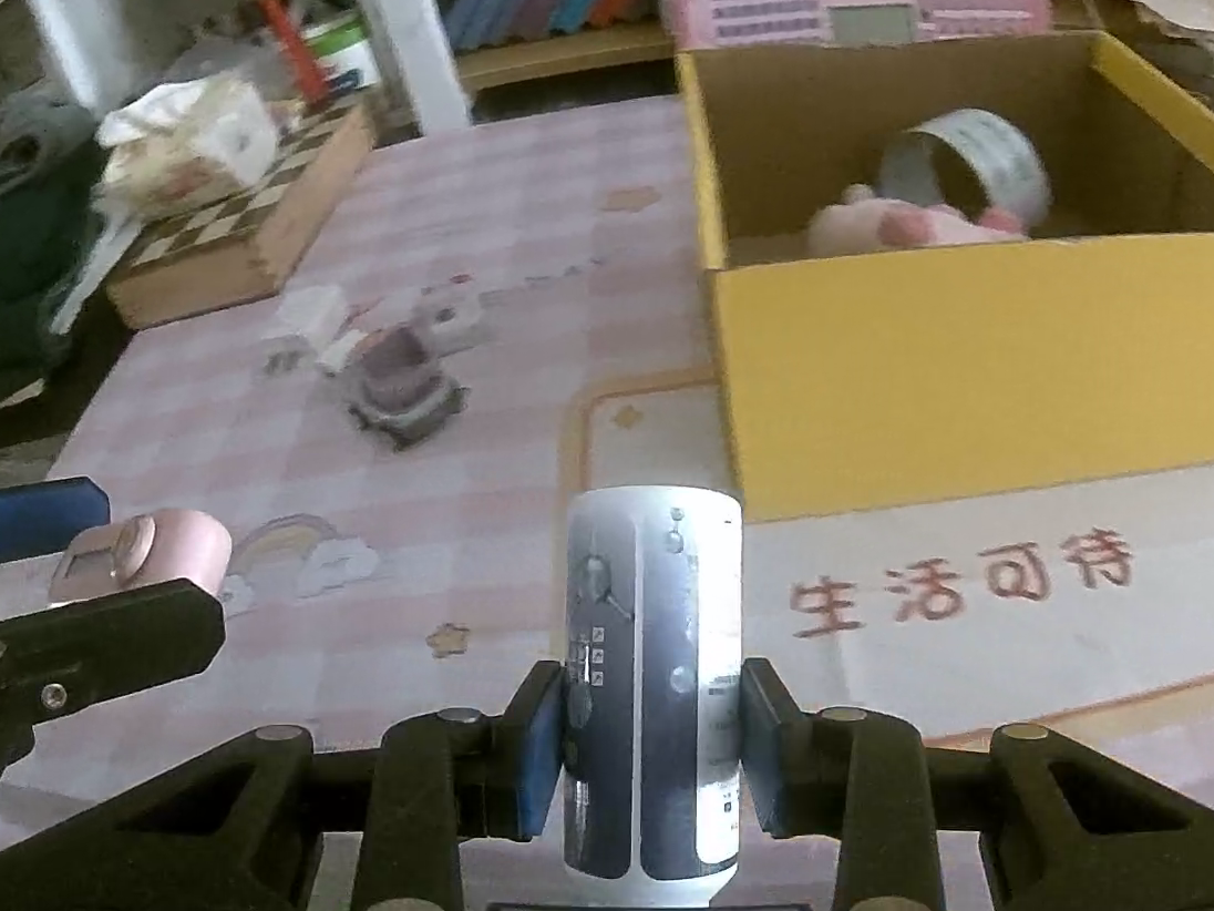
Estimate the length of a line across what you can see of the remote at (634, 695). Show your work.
True size ≈ 2.7 cm
Opposite edges: (564, 695), (739, 697)
Size in pixels = sqrt((739 - 564)^2 + (697 - 695)^2) = 175 px
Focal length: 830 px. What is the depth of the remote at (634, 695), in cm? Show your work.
Depth = focal length * true size / size in pixels = 830 * 2.7 / 175 = 12.8 cm
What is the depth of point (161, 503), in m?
0.401
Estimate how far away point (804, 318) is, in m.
0.249
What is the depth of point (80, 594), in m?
0.157
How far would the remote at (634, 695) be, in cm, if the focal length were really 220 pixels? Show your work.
Depth = focal length * true size / size in pixels = 220 * 2.7 / 175 = 3.4 cm
